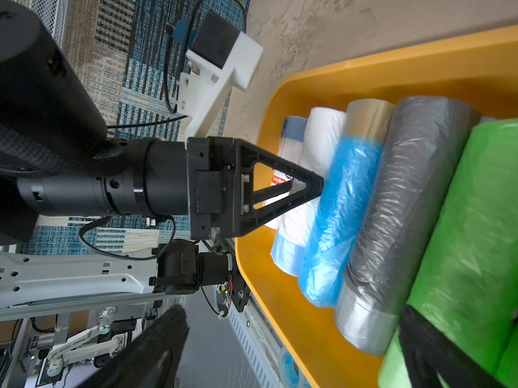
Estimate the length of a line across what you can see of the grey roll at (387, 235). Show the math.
Real size ≈ 15.0 cm
Edges: (346, 340), (444, 96)
Apparent size = √((444 − 346)² + (340 − 96)²) = 263 px
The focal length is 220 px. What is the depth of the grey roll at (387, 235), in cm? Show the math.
Depth = focal length × real size ÷ apparent size = 220 × 15.0 ÷ 263 = 12.5 cm
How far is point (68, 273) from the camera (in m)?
0.312
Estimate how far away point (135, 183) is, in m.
0.152
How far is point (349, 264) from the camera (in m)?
0.156
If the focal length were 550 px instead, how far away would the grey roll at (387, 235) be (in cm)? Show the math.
Depth = focal length × real size ÷ apparent size = 550 × 15.0 ÷ 263 = 31.4 cm
